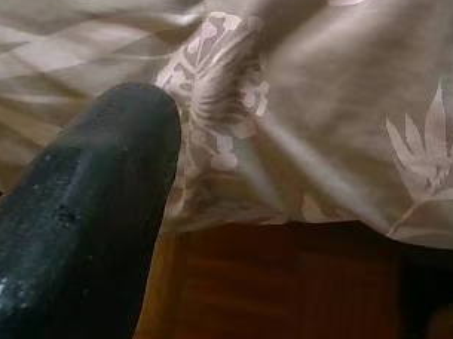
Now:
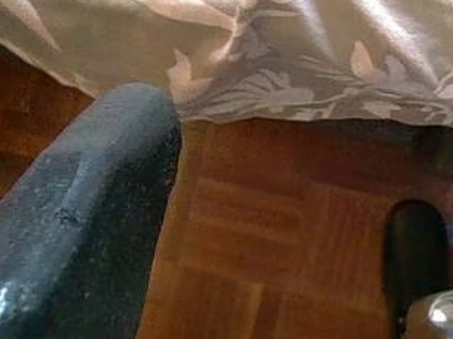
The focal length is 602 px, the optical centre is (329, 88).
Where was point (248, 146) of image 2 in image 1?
hidden
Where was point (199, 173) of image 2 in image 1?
[190, 251]
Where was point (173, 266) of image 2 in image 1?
out of view
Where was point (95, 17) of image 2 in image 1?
hidden
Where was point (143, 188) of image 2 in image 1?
on the gripper
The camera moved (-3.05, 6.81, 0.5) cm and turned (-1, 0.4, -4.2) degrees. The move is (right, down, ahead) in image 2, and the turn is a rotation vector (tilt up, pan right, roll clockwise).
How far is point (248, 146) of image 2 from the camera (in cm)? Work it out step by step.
Same point in image 1: hidden, so can't triangulate
Depth by eye ≈ 71.2 cm
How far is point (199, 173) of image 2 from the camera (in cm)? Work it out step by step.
Same point in image 1: (190, 251)
Lens distortion: small
Corrected for the turn = (190, 251) rotated by (1, -0.4, 4.2) degrees = (175, 229)
Disparity in y = 229 − 173 = 56 px
Pixels from centre = 229 − 88 = 141 px
Depth = (focal length × move down − pixels from centre × move ahead) / disparity = (602 × 6.81 − 141 × 0.5) / 56 = (4099.62 − 70.5) / 56 = 4029.12 / 56 = 71.9 cm
